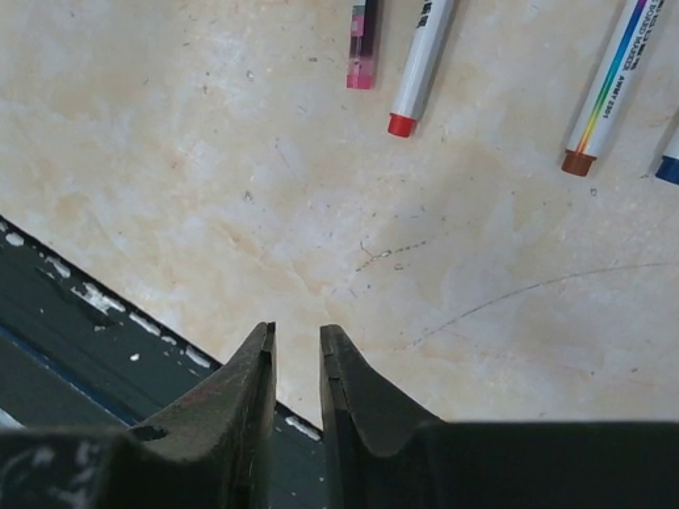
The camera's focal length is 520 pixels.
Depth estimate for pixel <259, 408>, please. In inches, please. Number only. 3.8
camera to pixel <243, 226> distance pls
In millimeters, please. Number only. 234
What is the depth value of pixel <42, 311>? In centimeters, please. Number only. 28.2
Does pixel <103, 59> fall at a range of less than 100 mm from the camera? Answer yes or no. no
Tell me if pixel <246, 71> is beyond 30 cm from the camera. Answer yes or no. no
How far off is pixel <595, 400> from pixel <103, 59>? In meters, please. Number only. 0.260
